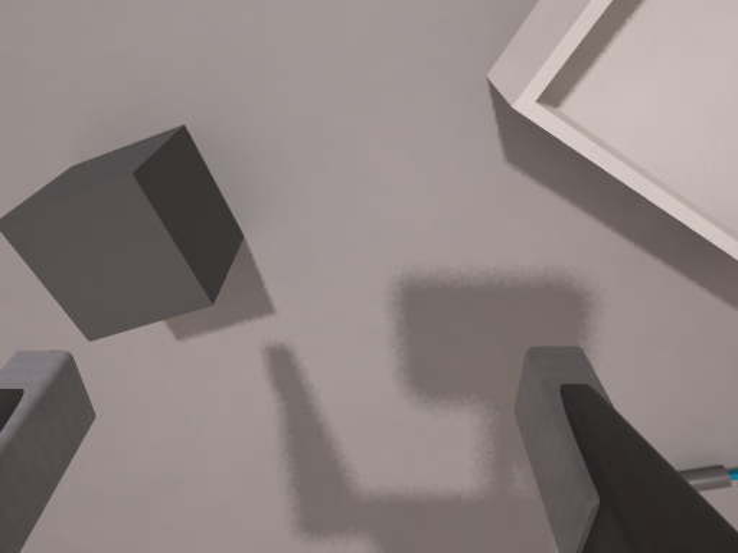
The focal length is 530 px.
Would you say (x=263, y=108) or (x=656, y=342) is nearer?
(x=263, y=108)

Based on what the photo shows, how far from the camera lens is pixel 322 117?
0.14 metres

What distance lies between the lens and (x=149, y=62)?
13.8cm

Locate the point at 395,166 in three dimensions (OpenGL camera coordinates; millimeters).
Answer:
(8, 32, -152)

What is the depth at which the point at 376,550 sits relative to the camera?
255 mm

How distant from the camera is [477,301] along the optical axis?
6.94 inches

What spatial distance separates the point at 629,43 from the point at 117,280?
0.14 m

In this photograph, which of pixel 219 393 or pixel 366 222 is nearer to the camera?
pixel 366 222

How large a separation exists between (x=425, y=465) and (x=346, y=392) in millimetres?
53

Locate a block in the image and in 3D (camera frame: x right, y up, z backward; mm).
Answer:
[129,235], at (-56, 10, -123)

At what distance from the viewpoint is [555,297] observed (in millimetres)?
175

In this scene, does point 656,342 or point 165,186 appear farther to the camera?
point 656,342

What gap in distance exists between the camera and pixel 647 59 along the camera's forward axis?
0.13 meters

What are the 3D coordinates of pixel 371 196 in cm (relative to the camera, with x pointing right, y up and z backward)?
(0.1, 2.4, -15.7)

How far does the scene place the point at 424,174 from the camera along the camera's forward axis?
15.3cm

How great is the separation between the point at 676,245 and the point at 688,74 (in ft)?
0.17

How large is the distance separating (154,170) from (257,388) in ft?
0.33

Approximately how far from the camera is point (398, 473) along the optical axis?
0.22 metres
